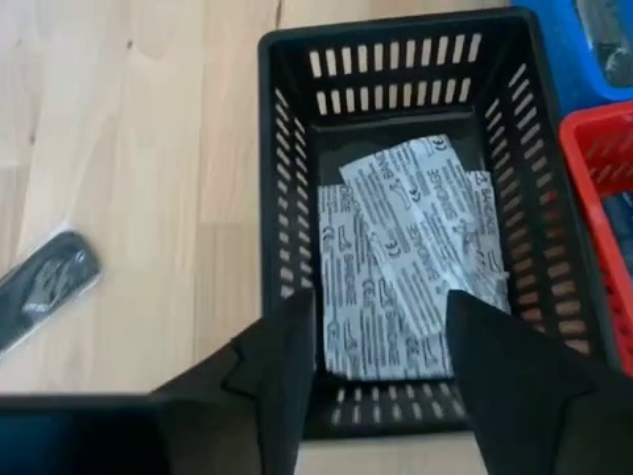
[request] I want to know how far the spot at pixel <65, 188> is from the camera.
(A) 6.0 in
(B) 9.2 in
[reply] B
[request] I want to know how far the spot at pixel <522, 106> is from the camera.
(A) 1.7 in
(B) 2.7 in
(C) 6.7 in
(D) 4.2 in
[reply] C
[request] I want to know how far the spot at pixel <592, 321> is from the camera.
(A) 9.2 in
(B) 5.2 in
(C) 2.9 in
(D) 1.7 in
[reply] B
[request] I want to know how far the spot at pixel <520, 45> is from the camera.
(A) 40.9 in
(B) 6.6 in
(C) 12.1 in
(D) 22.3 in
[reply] B
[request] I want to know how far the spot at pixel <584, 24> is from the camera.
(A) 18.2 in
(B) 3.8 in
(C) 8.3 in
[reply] C
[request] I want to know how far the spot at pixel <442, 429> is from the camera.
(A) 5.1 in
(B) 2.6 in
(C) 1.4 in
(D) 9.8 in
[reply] A
